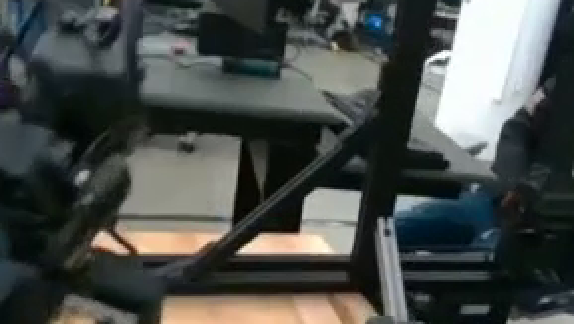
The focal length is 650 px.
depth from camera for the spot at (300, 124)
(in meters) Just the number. 1.097
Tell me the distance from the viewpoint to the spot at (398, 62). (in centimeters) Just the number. 72.6
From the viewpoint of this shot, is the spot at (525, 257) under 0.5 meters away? No.
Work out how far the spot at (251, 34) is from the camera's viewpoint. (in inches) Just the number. 50.0
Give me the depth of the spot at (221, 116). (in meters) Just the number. 1.062
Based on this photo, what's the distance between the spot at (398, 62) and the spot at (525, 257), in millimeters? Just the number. 349
